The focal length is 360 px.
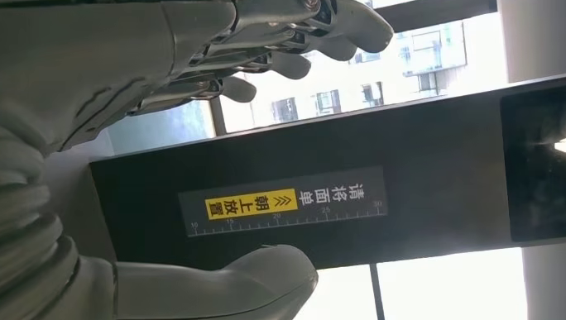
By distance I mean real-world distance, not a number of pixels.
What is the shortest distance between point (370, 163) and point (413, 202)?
0.049 meters

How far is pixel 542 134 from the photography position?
0.890 feet

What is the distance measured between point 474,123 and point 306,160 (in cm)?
13.7

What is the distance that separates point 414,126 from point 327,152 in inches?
2.89

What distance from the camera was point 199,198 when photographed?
0.331 meters

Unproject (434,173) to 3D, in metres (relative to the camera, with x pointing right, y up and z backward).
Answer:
(0.124, -0.011, -0.292)

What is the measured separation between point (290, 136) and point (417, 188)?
4.54 inches

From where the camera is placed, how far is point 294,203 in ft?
1.044

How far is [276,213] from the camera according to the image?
0.323m

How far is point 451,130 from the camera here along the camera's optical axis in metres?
0.283

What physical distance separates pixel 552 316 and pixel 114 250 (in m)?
1.441

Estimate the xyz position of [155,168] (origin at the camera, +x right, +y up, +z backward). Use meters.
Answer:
(-0.119, -0.008, -0.333)

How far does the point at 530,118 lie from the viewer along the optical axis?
0.271 m

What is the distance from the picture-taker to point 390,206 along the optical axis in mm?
304

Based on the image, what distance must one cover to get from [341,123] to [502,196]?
0.466 ft

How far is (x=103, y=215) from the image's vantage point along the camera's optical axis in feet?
1.155

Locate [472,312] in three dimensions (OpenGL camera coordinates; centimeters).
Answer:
(70.3, -56.7, -130.8)

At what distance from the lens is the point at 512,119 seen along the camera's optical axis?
0.274 meters
